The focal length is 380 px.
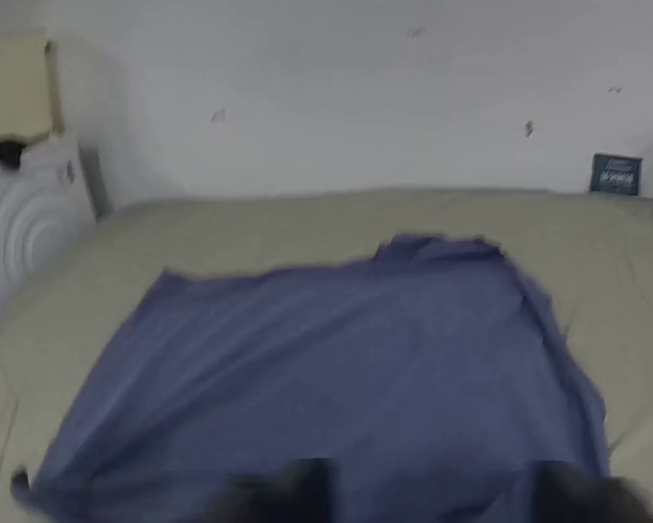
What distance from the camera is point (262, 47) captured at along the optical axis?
1072 mm

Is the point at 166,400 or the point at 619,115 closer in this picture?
the point at 166,400

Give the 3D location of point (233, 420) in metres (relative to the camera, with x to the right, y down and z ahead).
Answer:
(-0.106, 0.163, 0.378)

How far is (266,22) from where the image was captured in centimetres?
103.5

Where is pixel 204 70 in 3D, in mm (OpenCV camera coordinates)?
(-439, -627, 1151)

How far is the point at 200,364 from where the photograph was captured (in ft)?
1.535

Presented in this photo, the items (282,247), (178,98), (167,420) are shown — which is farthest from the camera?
(178,98)

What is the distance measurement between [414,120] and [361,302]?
0.729m

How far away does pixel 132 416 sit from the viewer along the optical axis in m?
0.401

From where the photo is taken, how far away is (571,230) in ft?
2.220

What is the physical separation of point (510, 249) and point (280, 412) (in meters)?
0.489

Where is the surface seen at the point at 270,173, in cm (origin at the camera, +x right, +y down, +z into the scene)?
(-19.3, -28.6, 123.7)

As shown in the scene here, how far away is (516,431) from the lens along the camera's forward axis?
297 millimetres

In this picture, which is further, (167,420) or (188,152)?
(188,152)

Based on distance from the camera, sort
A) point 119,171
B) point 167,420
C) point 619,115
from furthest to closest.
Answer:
point 119,171
point 619,115
point 167,420

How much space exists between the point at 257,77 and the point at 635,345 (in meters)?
1.197

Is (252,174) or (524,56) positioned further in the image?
(252,174)

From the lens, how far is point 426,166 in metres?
1.092

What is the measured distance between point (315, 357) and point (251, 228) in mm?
506

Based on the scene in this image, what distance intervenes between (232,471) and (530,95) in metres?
1.128

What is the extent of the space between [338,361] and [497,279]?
0.269 m

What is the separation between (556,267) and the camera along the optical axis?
1.788 feet

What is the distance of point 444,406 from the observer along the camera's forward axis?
34.5 cm
